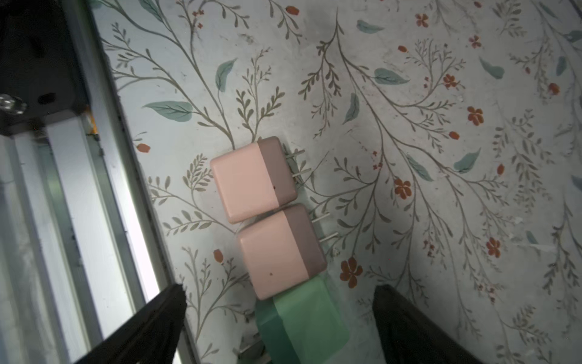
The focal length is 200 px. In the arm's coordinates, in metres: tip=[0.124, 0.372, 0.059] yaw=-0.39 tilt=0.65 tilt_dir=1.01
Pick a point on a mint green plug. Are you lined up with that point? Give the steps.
Mint green plug: at (302, 318)
Going straight down, the gripper lands at: (279, 278)
Error right in the image ≈ 0.014 m
Error up in the image ≈ -0.021 m
Image right, in the arm's axes = (cos(yaw), sin(yaw)) = (cos(-0.39), sin(-0.39)) = (0.925, -0.380)
Image up, in the arm's axes = (-sin(yaw), cos(yaw)) = (0.380, 0.925)
Move = error right × image right + error up × image up = 0.014 × (0.925, -0.380) + (-0.021) × (0.380, 0.925) = (0.005, -0.025) m
Goal = tip + move = (0.124, 0.372) + (0.005, -0.025) = (0.129, 0.347) m
Length of the move = √(0.005² + (-0.025)²) = 0.025 m
Lined up (within 0.02 m)? 0.025 ≥ 0.02, so no
